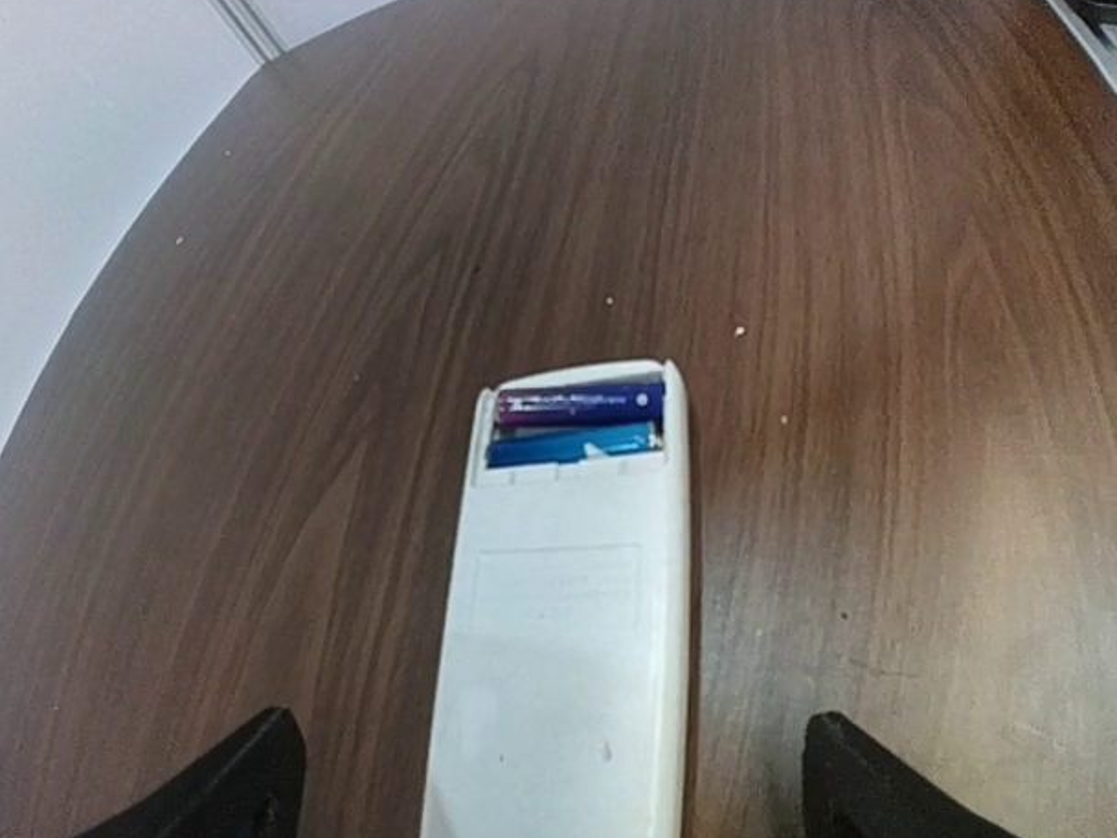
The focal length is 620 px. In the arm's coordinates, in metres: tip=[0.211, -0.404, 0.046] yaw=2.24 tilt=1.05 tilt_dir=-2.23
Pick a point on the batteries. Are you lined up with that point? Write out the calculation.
Batteries: at (575, 429)
Going straight down, the gripper lands at: (586, 758)
Gap right in the picture: about -0.001 m
Gap up in the picture: about 0.076 m
Picture right, in the arm's axes = (cos(yaw), sin(yaw)) = (cos(2.24), sin(2.24)) = (-0.620, 0.784)
Picture up, in the arm's axes = (-sin(yaw), cos(yaw)) = (-0.784, -0.620)
Move = gap right * picture right + gap up * picture up = -0.001 * (-0.620, 0.784) + 0.076 * (-0.784, -0.620) = (-0.059, -0.048) m
Goal = tip + move = (0.211, -0.404) + (-0.059, -0.048) = (0.152, -0.452) m
Distance to move = sqrt((-0.059)^2 + (-0.048)^2) = 0.076 m
Lined up (within 0.02 m)? 0.076 >= 0.02, so no
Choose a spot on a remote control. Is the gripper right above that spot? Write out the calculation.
Remote control: at (566, 655)
Going straight down, the gripper lands at: (586, 758)
Gap right in the picture: about -0.003 m
Gap up in the picture: about 0.022 m
Picture right, in the arm's axes = (cos(yaw), sin(yaw)) = (cos(2.24), sin(2.24)) = (-0.620, 0.784)
Picture up, in the arm's axes = (-sin(yaw), cos(yaw)) = (-0.784, -0.620)
Move = gap right * picture right + gap up * picture up = -0.003 * (-0.620, 0.784) + 0.022 * (-0.784, -0.620) = (-0.015, -0.016) m
Goal = tip + move = (0.211, -0.404) + (-0.015, -0.016) = (0.196, -0.420) m
Distance to move = sqrt((-0.015)^2 + (-0.016)^2) = 0.022 m
Lined up (within 0.02 m)? 0.022 >= 0.02, so no
